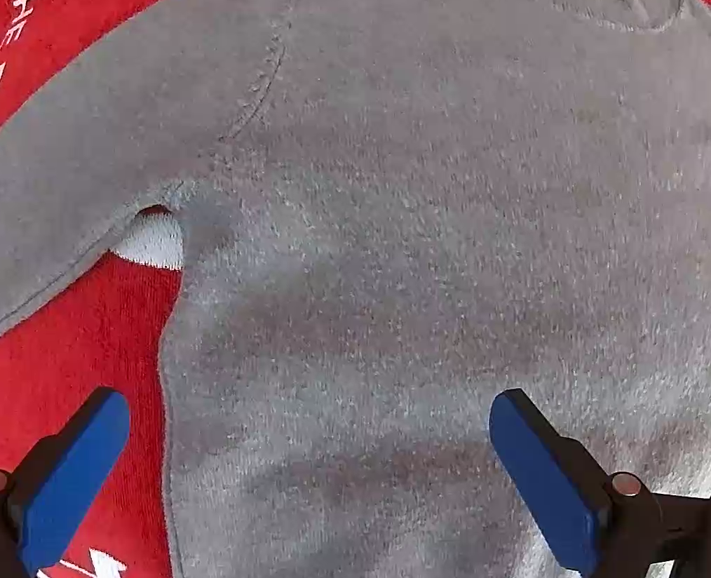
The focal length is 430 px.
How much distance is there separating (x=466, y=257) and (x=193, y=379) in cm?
11.9

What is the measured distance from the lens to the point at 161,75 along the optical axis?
0.187 meters

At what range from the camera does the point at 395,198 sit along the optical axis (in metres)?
0.162

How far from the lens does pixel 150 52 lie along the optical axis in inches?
7.48

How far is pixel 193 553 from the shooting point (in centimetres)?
16.4

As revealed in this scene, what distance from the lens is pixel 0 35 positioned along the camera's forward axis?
21.7 cm

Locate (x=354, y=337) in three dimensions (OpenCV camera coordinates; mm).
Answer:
(0, 18, 160)

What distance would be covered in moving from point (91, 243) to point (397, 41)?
182 mm

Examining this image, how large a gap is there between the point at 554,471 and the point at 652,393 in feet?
0.384

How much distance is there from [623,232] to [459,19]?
0.405 feet

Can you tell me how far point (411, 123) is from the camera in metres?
0.167

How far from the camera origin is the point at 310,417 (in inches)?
6.26

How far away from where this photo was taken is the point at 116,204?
0.184m

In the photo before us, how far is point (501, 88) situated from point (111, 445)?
0.196 m

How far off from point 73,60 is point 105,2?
0.181ft

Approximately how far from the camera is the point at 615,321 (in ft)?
0.502

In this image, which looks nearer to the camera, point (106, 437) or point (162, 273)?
point (106, 437)

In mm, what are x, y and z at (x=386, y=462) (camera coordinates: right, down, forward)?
(14, 69, 160)

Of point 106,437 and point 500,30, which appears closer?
point 106,437

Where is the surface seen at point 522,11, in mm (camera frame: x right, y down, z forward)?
(92, -138, 173)
